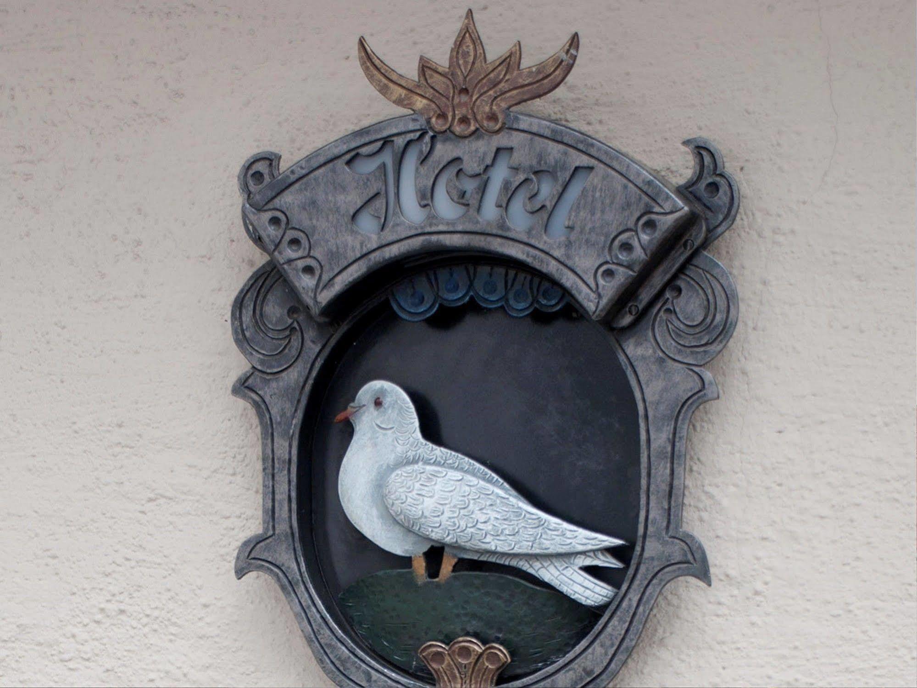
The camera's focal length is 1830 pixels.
[request] Camera distance of the white dove, in m? Format: JSON
[reply] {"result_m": 2.3}
[request] Calculate the distance from the white dove at pixel (453, 505) to the gold leaf ornament at pixel (469, 81). I need it in m. Format: JSON
[reply] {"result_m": 0.5}
[request] Estimate how far from the lens the gold leaf ornament at pixel (469, 81) is. I need it in m. Format: JSON
[reply] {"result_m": 2.3}
[request] Give the depth of pixel (190, 410) relative to the camera. I need it in m. Format: JSON
[reply] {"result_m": 2.5}
[request] how far is it pixel (10, 270) to pixel (578, 289)
I need it in m. Format: JSON
[reply] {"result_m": 0.8}
[request] Tell me how far into the scene pixel (10, 270) sits, measured from the camera. I need it in m. Format: JSON
[reply] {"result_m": 2.5}
